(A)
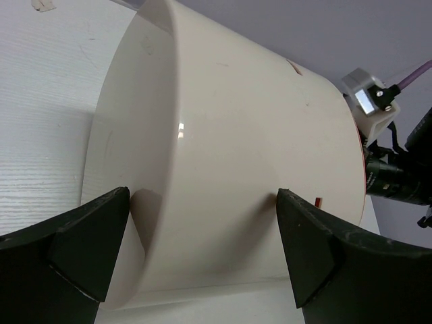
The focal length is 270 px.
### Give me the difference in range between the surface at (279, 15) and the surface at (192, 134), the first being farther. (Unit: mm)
390 mm.

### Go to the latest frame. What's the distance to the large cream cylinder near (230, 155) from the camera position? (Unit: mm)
131 mm.

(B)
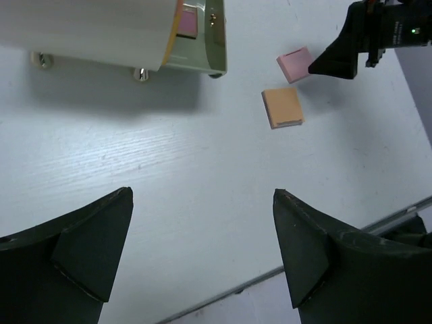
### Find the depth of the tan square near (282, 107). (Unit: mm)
462 mm.

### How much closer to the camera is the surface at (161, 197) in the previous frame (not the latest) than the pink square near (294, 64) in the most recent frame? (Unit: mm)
375 mm.

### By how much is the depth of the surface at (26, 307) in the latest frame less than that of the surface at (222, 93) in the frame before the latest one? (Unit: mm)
67 mm.

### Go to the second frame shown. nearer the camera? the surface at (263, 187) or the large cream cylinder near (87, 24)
The large cream cylinder near (87, 24).

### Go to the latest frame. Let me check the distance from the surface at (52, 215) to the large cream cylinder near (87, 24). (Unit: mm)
234 mm.

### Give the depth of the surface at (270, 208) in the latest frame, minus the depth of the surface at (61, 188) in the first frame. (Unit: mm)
121 mm.

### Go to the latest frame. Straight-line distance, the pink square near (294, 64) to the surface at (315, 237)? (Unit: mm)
474 mm.

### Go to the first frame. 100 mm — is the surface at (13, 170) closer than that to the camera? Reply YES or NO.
NO.

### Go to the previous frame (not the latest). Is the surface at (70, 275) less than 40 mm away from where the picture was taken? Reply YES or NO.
NO.

